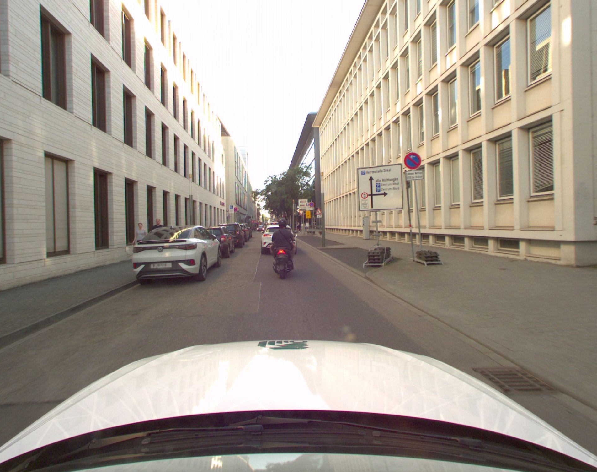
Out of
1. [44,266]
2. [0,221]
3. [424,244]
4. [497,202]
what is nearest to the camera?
[0,221]

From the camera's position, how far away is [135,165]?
13.9 meters

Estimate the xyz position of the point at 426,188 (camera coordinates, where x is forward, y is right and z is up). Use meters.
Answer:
(14.73, 5.96, 2.21)

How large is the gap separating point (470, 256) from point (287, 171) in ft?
175

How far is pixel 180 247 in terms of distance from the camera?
7.72 metres

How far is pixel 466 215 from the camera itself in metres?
12.1

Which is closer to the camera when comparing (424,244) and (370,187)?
(370,187)

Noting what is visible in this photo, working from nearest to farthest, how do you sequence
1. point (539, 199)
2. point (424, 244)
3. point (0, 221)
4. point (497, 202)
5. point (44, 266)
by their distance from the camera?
point (0, 221) < point (44, 266) < point (539, 199) < point (497, 202) < point (424, 244)

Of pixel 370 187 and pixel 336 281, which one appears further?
pixel 370 187

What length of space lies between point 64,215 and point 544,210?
1431 centimetres

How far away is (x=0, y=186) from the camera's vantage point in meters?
6.87

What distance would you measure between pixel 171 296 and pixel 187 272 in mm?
1189

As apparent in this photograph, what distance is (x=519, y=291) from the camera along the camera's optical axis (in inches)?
249

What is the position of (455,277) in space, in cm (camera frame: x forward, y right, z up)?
(792, 386, -100)

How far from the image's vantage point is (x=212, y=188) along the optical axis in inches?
1319

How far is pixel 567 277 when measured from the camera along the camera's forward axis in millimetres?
7118

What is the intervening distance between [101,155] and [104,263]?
400 centimetres

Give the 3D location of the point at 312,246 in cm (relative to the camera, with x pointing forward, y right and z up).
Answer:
(2028, 82, -65)

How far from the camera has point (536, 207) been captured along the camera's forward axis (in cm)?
923

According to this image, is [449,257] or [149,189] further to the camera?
[149,189]

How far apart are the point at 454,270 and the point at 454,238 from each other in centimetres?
520

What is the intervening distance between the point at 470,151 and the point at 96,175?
46.9 ft

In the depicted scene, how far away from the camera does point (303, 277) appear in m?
8.91
